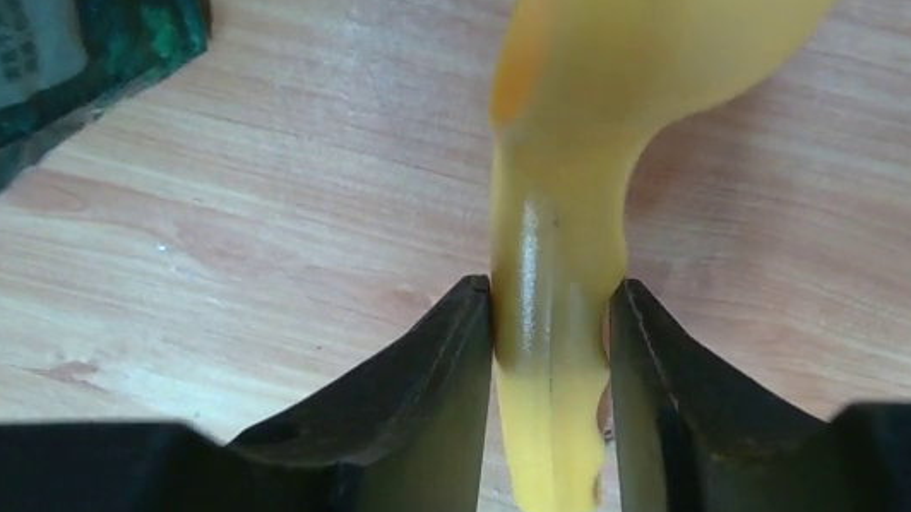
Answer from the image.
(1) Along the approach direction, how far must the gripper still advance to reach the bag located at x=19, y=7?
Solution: about 0.9 centimeters
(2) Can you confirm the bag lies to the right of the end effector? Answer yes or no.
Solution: no
